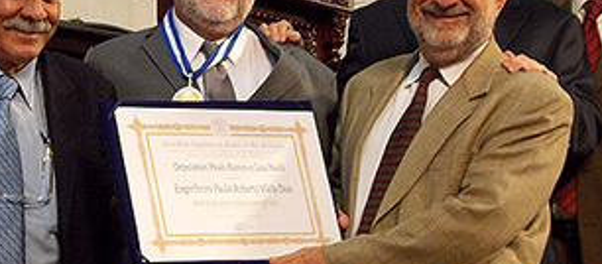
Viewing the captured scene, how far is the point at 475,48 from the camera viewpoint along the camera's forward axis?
3.19 metres

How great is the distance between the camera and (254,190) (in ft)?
10.2

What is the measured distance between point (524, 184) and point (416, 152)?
0.86 ft

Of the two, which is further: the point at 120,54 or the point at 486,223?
the point at 120,54

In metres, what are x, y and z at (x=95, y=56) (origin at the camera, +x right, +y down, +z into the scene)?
(-0.56, -0.20, 3.48)

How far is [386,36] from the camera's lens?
3666 mm

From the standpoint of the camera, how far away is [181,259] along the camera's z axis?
2904 millimetres

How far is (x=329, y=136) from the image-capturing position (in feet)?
11.5

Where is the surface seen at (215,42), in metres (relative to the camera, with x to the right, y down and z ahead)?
(-0.23, -0.24, 3.48)

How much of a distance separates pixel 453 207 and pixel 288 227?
40 centimetres

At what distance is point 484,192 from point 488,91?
11.1 inches

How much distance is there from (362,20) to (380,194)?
2.59 feet

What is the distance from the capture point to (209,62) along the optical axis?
3420 millimetres

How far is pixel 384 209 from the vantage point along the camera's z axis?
120 inches

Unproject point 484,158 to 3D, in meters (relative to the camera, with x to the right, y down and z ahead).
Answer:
(0.42, 0.06, 3.00)

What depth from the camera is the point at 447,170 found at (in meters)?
3.03

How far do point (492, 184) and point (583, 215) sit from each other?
747 mm

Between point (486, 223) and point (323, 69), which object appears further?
point (323, 69)

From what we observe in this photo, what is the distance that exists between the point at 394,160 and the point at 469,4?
1.36ft

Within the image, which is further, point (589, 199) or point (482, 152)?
point (589, 199)

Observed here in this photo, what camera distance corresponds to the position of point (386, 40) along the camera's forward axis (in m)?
3.66
